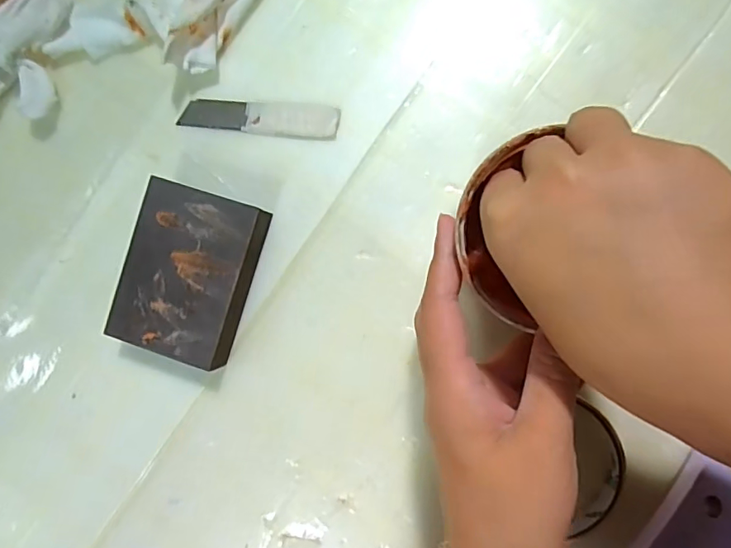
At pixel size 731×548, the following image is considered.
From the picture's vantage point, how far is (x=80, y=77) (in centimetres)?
32.8

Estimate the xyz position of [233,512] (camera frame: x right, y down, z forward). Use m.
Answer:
(-0.081, 0.147, 0.311)

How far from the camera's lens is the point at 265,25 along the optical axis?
0.31m

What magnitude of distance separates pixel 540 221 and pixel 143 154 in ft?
0.85

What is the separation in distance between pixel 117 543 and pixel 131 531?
0.01 meters

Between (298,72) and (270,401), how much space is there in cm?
20.0

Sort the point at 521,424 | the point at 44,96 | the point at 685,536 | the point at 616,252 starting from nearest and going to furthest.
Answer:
the point at 616,252, the point at 521,424, the point at 685,536, the point at 44,96

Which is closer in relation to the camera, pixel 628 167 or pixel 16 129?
pixel 628 167

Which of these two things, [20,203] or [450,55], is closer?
[450,55]

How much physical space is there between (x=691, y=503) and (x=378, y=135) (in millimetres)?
255

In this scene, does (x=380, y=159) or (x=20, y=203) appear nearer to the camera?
(x=380, y=159)

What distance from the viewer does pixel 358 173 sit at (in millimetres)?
300

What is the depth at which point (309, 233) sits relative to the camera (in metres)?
0.30

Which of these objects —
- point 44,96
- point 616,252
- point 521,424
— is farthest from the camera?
point 44,96

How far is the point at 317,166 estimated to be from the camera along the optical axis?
30.2 cm

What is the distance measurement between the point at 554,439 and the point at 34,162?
0.35 metres

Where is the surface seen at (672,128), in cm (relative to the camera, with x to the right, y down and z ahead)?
(17.2, -8.1, 28.3)

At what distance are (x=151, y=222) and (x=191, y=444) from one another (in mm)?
138

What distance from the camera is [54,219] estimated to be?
1.085 ft

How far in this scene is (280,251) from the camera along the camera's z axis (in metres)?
0.31

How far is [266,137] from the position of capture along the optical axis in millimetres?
307

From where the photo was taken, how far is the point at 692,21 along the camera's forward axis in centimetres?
27.8

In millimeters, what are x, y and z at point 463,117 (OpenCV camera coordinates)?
(57, -91, 293)
